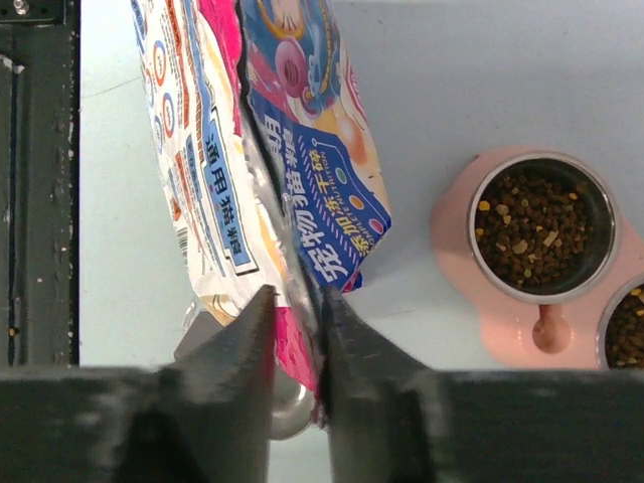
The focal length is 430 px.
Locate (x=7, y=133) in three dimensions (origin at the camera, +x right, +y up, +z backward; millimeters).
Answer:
(-315, 108, -413)

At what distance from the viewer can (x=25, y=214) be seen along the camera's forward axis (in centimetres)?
41.1

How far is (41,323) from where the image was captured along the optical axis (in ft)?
1.337

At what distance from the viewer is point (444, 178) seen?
43.6 centimetres

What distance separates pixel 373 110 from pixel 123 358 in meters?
0.349

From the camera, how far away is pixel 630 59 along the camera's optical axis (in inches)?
17.75

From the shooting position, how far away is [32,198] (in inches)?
16.23

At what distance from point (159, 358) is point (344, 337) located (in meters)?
0.369

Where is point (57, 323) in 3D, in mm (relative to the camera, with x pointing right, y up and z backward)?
(-260, -81, -409)

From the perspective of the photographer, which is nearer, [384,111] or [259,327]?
[259,327]

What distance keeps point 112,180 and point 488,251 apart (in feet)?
1.204

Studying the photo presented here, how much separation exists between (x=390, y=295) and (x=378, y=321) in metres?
0.028

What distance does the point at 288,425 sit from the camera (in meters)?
0.381

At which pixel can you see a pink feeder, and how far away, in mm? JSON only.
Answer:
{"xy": [457, 227], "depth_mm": 392}

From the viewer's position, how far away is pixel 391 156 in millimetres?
434

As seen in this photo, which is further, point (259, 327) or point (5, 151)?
point (5, 151)

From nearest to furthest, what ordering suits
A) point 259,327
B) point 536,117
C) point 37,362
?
point 259,327 < point 37,362 < point 536,117

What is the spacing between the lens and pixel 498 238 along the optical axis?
39.7cm
